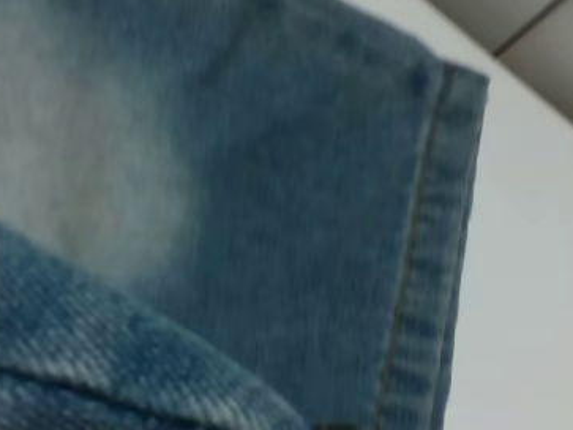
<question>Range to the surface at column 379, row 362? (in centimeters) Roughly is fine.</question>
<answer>approximately 29 cm</answer>
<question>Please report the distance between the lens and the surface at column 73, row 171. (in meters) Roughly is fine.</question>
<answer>approximately 0.27 m</answer>
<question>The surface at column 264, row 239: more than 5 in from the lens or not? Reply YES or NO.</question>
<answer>YES</answer>
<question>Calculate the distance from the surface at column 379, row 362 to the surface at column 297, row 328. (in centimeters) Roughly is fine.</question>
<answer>approximately 3 cm</answer>
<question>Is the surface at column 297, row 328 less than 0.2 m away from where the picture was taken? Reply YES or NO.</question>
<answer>NO</answer>
